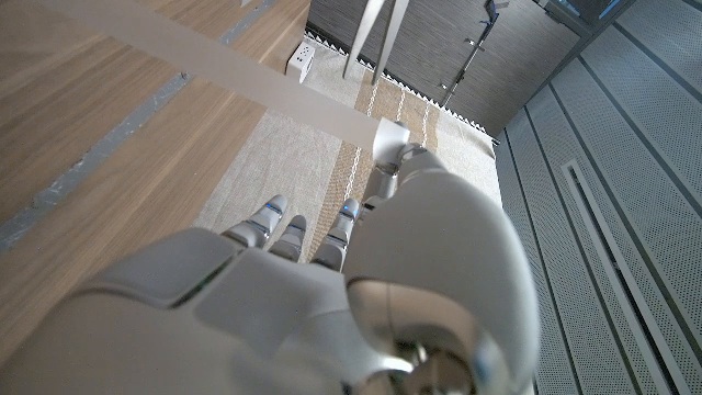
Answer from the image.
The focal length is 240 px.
[INFO] point column 630, row 345 camera range: 96 cm
[INFO] camera depth of point column 498, row 98: 203 cm
[INFO] dist point column 630, row 345 to point column 498, row 98: 171 cm
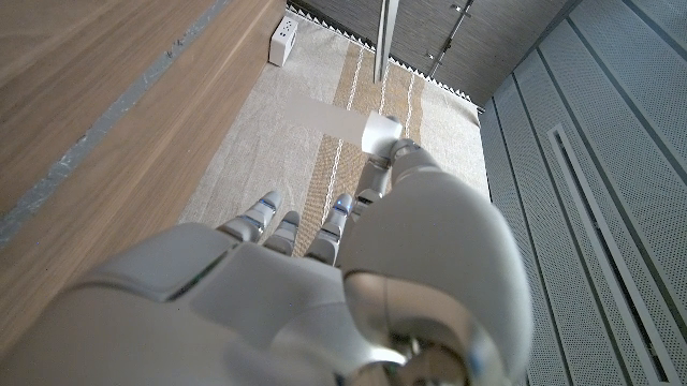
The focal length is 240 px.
[INFO] point column 517, row 186 camera range: 161 cm
[INFO] camera depth of point column 453, row 40: 185 cm
[INFO] dist point column 517, row 186 to point column 508, row 133: 47 cm
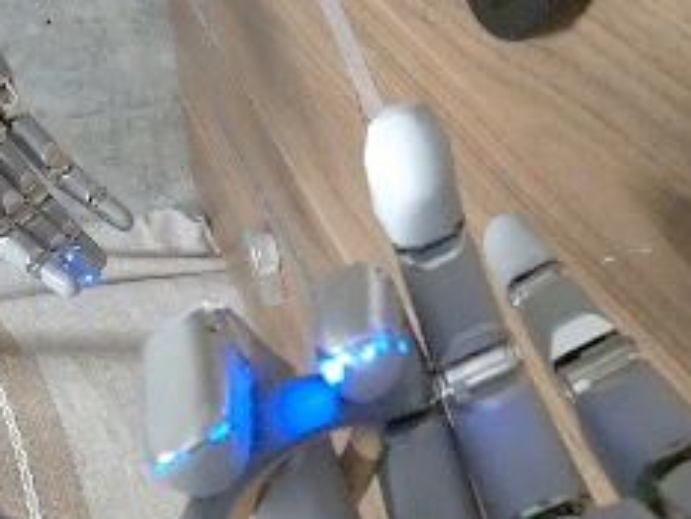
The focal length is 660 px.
[INFO] point column 556, row 37 camera range: 25 cm
[INFO] camera depth of point column 256, row 301: 86 cm
[INFO] dist point column 256, row 301 to point column 556, row 37: 65 cm
